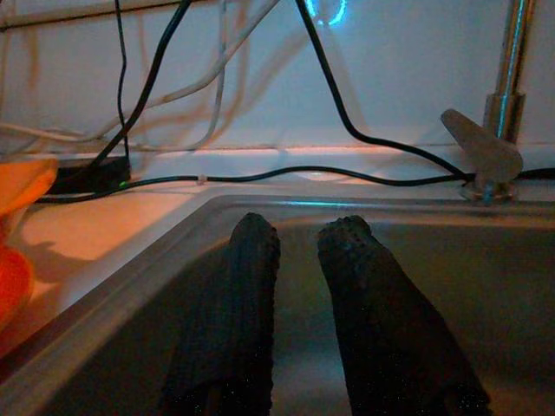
**Please report the distance between the lens and point (200,106).**
The depth is 15.7 inches.

**distance camera point (474,244)**
10.2 inches, roughly.

**For point (102,335) and point (150,220), which is farther from the camera?**
Point (150,220) is the more distant one.

**Which one is deeper in the image, point (215,68) or point (83,139)?**
Point (83,139) is more distant.

**Can you tell how far point (75,94) is from the camera?**
Its depth is about 17.0 inches.

